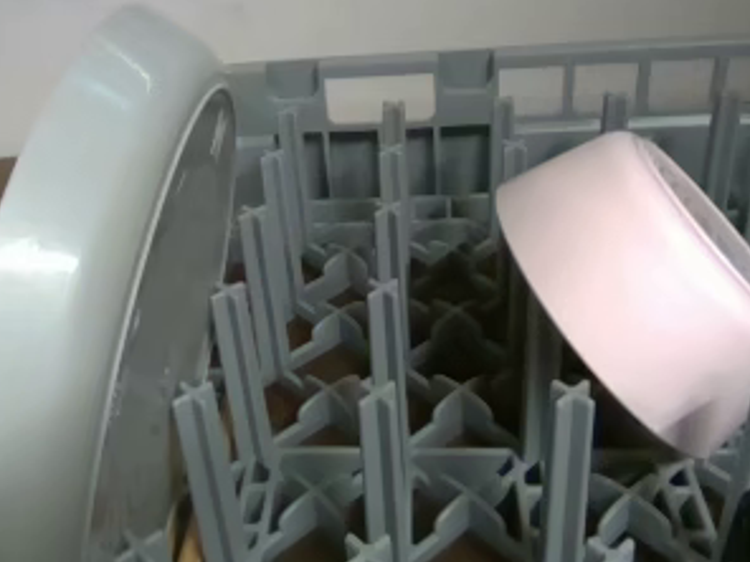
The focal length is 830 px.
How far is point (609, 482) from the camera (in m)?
0.29
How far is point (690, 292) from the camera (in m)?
0.25
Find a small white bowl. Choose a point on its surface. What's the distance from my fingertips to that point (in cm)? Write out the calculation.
Where the fingertips would meet: pixel (315, 526), depth: about 9.5 cm
Small white bowl: pixel (665, 302), depth: about 25.5 cm
Ahead = object depth - fingertip depth = 25.5 - 9.5 = 16.0 cm
Right of the fingertips: about 10.8 cm
Down from the fingertips: about -1.1 cm
Total distance = sqrt(ahead^2 + right^2 + down^2) = sqrt(16.0^2 + 10.8^2 + (-1.1)^2) = 19.3 cm
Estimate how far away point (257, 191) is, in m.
0.48
